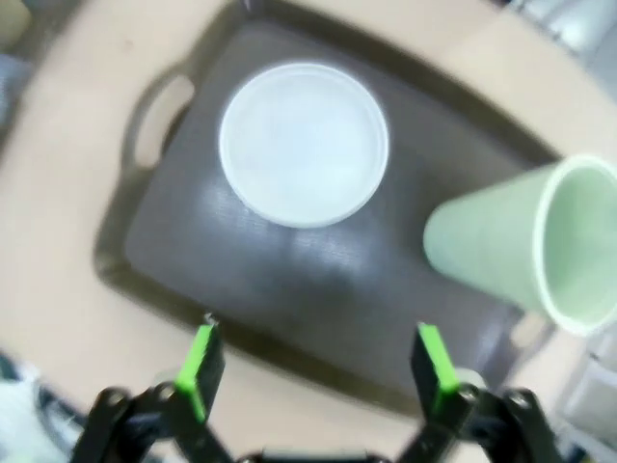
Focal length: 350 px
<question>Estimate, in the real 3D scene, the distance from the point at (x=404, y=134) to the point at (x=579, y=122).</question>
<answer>around 9.3 in</answer>
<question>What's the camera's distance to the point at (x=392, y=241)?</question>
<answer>around 11.4 in</answer>
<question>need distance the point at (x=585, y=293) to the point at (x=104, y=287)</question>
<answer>around 14.4 in</answer>
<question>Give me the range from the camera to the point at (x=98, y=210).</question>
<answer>around 10.8 in</answer>
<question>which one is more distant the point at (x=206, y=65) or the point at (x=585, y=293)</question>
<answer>the point at (x=206, y=65)</answer>
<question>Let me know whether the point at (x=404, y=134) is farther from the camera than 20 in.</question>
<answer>no</answer>
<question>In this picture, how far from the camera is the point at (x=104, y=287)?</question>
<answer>around 10.9 in</answer>
